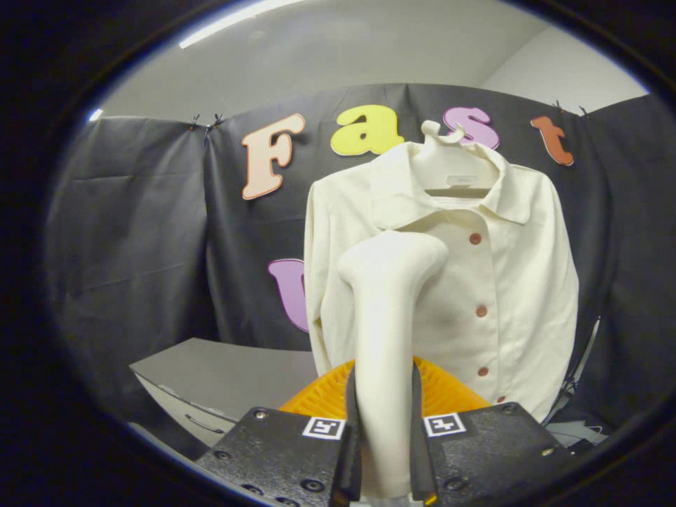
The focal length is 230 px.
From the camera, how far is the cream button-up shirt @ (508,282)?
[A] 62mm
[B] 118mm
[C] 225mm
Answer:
C
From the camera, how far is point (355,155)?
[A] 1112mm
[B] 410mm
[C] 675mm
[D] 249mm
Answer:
C
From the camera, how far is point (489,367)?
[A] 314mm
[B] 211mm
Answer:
B
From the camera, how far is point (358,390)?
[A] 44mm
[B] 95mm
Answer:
B
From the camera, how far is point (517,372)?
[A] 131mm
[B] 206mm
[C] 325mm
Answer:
B
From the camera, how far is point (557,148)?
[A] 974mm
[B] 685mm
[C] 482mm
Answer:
C
